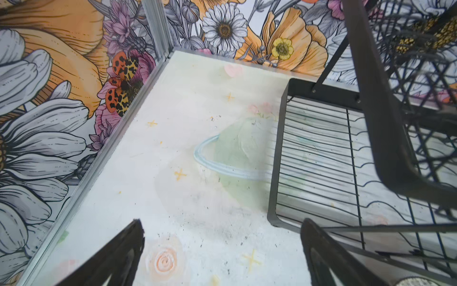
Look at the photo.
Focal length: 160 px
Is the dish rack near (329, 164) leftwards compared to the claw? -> no
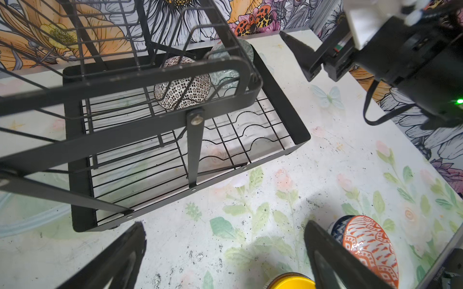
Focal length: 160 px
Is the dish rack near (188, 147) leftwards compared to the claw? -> yes
